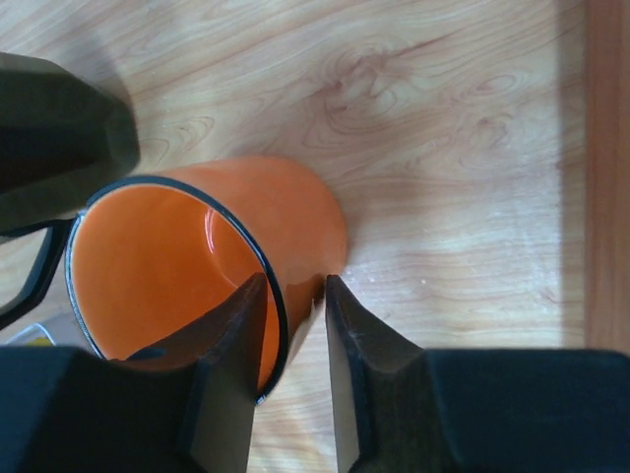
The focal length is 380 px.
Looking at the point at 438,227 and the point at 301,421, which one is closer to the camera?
the point at 438,227

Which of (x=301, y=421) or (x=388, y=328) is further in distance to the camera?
(x=301, y=421)

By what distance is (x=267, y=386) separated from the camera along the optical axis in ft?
0.399

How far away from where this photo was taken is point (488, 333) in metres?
0.180

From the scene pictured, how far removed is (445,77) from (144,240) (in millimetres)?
142

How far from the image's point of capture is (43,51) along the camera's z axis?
0.706ft

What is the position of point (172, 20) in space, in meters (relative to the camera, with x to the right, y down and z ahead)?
(-0.068, -0.104, 0.184)

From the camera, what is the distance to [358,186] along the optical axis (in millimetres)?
179

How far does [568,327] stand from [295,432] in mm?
167

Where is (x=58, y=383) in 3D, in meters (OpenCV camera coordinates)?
(-0.022, 0.013, 0.032)

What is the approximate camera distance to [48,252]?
19.4 cm

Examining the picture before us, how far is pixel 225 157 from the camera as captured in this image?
198 mm

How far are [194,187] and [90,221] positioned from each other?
4.7 cm

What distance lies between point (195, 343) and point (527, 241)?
5.64 inches

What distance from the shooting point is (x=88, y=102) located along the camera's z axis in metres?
0.175

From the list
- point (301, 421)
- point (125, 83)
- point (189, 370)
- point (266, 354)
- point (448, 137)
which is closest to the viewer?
point (189, 370)

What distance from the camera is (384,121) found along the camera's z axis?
0.547 feet
